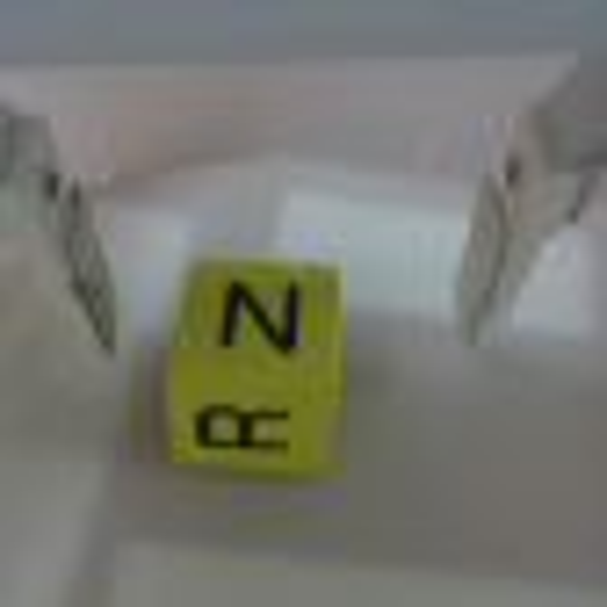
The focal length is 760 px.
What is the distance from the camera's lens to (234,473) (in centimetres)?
17.3

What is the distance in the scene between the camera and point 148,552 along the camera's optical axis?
0.158 m

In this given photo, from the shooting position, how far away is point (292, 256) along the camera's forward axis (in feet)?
0.734

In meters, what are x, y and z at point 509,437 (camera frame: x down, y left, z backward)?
(0.032, -0.048, -0.186)

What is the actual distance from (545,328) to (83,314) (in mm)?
123

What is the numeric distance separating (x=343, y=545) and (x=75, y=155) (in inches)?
5.49

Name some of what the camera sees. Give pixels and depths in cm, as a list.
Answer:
- yellow block (263, 364): 15.2 cm

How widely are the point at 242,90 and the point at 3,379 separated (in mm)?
115

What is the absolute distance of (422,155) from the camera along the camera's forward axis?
255 millimetres

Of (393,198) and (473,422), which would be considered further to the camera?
(393,198)

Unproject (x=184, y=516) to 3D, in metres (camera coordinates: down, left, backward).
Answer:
(0.046, 0.027, -0.165)

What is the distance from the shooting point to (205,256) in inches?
8.69

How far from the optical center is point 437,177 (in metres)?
0.257

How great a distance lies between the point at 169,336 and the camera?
0.199 metres

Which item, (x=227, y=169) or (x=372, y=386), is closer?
(x=372, y=386)

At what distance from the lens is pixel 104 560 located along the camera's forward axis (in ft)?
0.514

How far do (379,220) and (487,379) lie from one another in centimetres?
6.6

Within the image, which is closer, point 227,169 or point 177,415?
point 177,415
